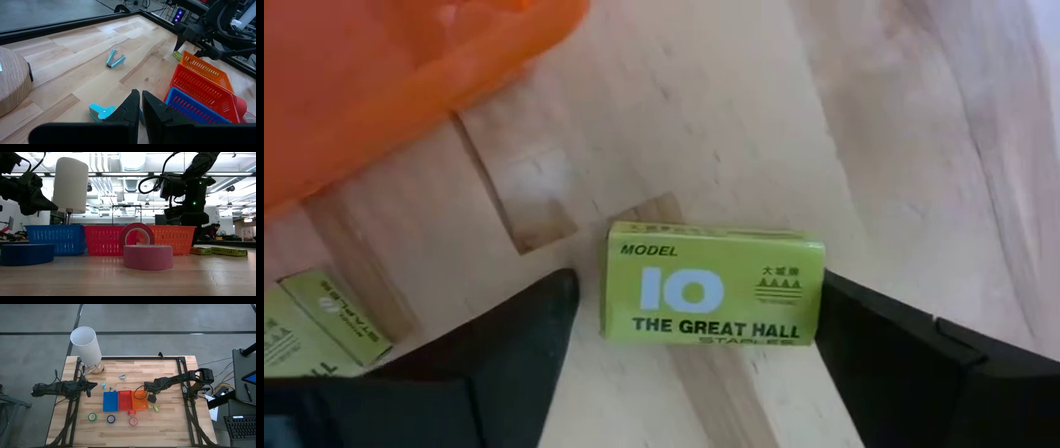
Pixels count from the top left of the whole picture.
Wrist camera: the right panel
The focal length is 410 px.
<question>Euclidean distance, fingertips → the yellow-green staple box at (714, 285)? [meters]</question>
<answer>0.013 meters</answer>
